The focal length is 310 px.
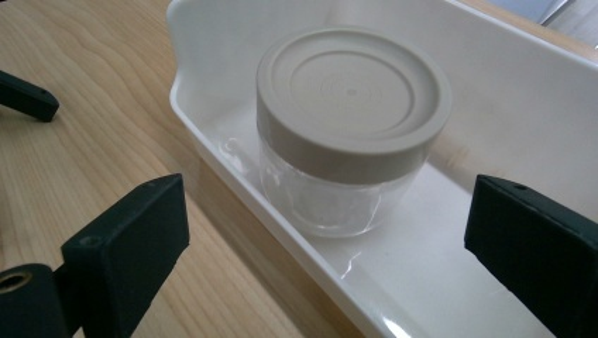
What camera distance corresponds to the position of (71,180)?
194 mm

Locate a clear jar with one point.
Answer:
[339,190]

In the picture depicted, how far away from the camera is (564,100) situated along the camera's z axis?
14.9 centimetres

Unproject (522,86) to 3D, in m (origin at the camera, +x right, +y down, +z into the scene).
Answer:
(0.118, -0.043, 0.160)

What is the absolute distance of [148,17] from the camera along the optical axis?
0.306 m

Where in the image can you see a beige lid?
(353, 90)

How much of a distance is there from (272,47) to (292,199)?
70mm

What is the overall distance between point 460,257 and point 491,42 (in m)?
0.119

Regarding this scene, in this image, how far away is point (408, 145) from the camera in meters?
0.105

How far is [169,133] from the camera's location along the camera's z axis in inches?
8.69

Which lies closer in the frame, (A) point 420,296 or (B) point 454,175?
(A) point 420,296

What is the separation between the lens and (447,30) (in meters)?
0.175

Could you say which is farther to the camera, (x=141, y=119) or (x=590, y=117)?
(x=141, y=119)

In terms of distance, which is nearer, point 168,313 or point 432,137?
point 432,137

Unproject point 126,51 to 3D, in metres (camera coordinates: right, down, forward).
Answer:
(-0.154, -0.105, 0.273)

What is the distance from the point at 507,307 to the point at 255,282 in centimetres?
13.3

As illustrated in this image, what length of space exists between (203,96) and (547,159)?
203mm

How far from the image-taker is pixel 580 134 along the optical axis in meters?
0.150

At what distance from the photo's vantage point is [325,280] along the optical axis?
0.134 m
